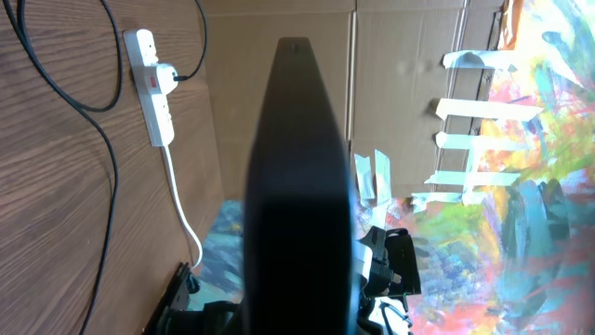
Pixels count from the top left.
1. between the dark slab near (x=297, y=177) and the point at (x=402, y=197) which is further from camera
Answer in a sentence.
Of the dark slab near (x=297, y=177) and the point at (x=402, y=197), the more remote from the camera is the point at (x=402, y=197).
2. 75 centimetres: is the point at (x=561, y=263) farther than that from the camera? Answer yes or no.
Yes.
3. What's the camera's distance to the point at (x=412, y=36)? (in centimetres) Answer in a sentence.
The range from the camera to the point at (x=412, y=36) is 86.8 centimetres.
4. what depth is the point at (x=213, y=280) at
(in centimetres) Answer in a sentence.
The point at (x=213, y=280) is at a depth of 125.2 centimetres.
